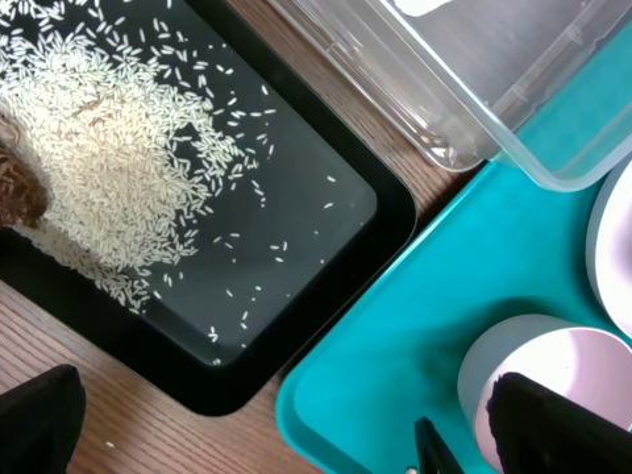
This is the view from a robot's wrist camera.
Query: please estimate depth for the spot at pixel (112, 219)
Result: Looks like 25.5 cm.
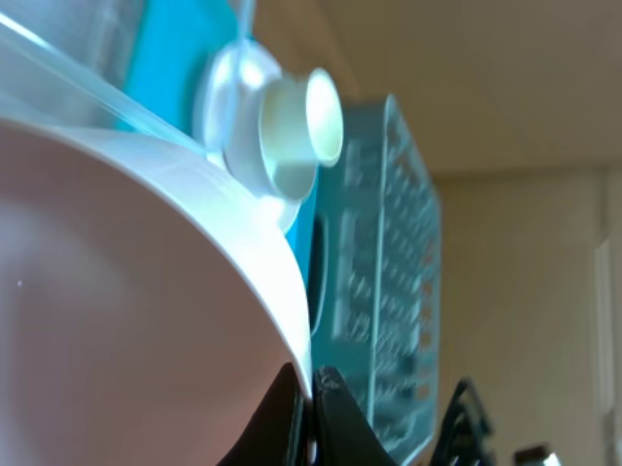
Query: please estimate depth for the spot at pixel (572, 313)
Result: Looks like 96.1 cm.
